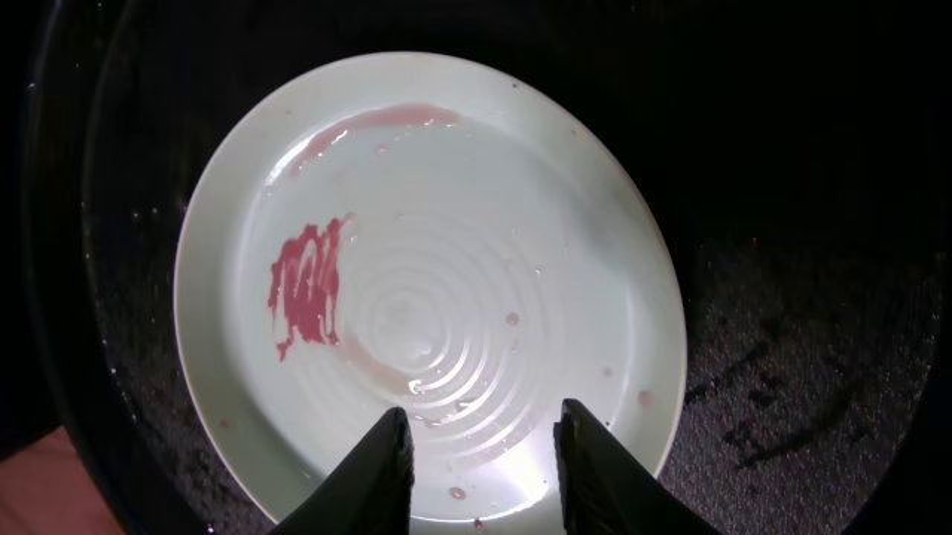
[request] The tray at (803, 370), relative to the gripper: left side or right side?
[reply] Right.
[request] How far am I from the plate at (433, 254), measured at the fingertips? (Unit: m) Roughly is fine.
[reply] 0.09 m.
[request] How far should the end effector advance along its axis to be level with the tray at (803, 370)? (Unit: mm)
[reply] 44 mm.
